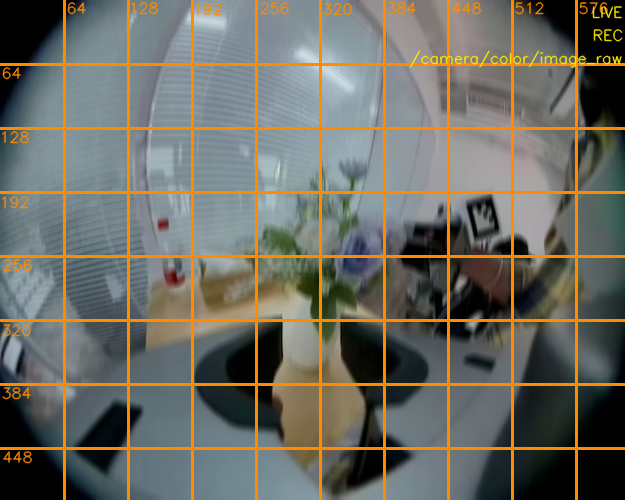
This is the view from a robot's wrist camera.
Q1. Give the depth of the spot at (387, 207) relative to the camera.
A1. 51.8 inches

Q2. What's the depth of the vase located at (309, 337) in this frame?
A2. 9.0 inches

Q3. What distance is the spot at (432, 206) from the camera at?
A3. 79.8 inches

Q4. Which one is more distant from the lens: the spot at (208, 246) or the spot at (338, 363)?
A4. The spot at (208, 246)

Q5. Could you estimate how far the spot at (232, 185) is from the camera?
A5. 17.7 inches

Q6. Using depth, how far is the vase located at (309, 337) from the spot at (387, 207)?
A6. 56.4 inches

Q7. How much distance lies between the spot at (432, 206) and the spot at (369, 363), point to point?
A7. 115.2 inches

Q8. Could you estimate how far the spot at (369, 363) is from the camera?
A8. 2.4 inches

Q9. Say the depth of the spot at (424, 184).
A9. 77.0 inches

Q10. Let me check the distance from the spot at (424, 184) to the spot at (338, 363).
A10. 109.6 inches

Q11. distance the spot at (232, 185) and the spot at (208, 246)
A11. 9.4 inches

